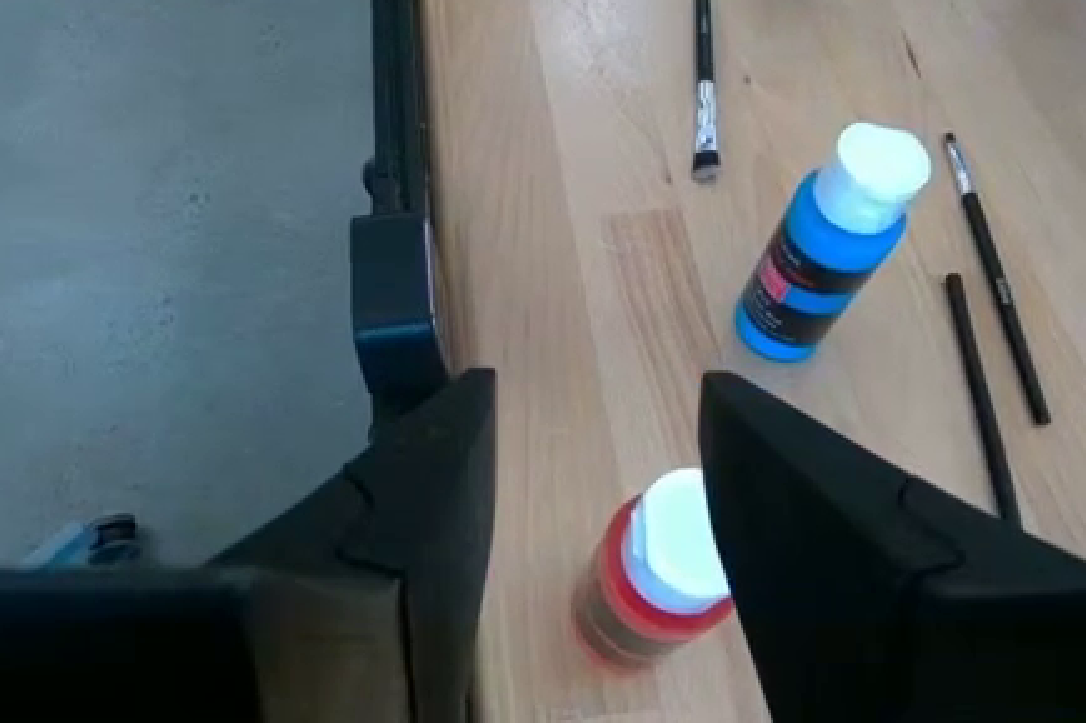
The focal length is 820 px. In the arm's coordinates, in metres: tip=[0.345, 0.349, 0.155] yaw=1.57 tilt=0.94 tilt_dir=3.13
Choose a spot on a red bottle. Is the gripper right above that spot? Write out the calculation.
Red bottle: at (649, 559)
Spot straight below the gripper: (560, 628)
Gap right in the image ≈ 0.014 m
Gap up in the image ≈ -0.004 m
Image right, in the arm's axes = (cos(yaw), sin(yaw)) = (cos(1.57), sin(1.57)) = (0.001, 1.000)
Image up, in the arm's axes = (-sin(yaw), cos(yaw)) = (-1.000, 0.001)
Move = gap right · image right + gap up · image up = 0.014 · (0.001, 1.000) + (-0.004) · (-1.000, 0.001) = (0.004, 0.014) m
Goal = tip + move = (0.345, 0.349) + (0.004, 0.014) = (0.349, 0.363) m
Distance to move = √(0.004² + 0.014²) = 0.015 m
Lined up (within 0.02 m)? 0.015 < 0.02, so yes
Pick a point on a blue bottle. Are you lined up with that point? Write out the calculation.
Blue bottle: at (814, 251)
Spot straight below the gripper: (560, 628)
Gap right in the image ≈ 0.076 m
Gap up in the image ≈ 0.097 m
Image right, in the arm's axes = (cos(yaw), sin(yaw)) = (cos(1.57), sin(1.57)) = (0.001, 1.000)
Image up, in the arm's axes = (-sin(yaw), cos(yaw)) = (-1.000, 0.001)
Move = gap right · image right + gap up · image up = 0.076 · (0.001, 1.000) + 0.097 · (-1.000, 0.001) = (-0.097, 0.076) m
Goal = tip + move = (0.345, 0.349) + (-0.097, 0.076) = (0.248, 0.425) m
Distance to move = √((-0.097)² + 0.076²) = 0.123 m
Lined up (within 0.02 m)? 0.123 ≥ 0.02, so no
